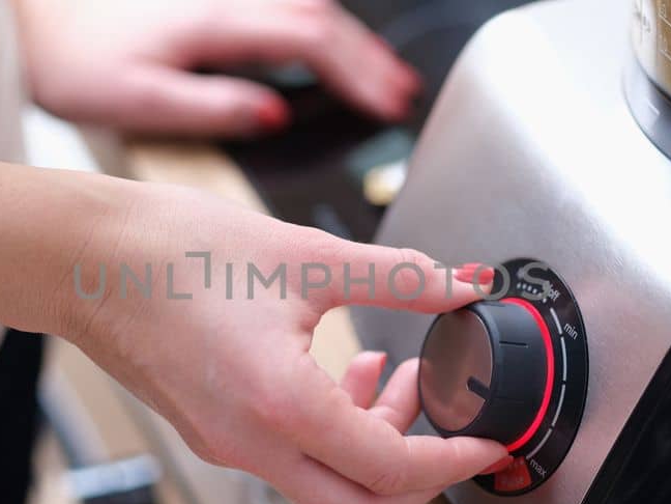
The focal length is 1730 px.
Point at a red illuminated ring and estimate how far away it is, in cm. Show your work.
Pixel: (546, 372)
Edges: (526, 444), (537, 307)
Size in pixels = √((537 − 526)² + (444 − 307)²) = 137 px
Real size ≈ 4.5 cm
Distance = focal length × real size ÷ size in pixels = 1730 × 4.5 ÷ 137 = 56.8 cm
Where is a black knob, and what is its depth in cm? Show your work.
Pixel: (487, 372)
Edges: (466, 434), (512, 299)
Size in pixels = √((512 − 466)² + (434 − 299)²) = 143 px
Real size ≈ 4.7 cm
Distance = focal length × real size ÷ size in pixels = 1730 × 4.7 ÷ 143 = 56.9 cm
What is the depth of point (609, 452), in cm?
55.3
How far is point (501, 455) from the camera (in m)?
0.581
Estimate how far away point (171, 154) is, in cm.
85.4
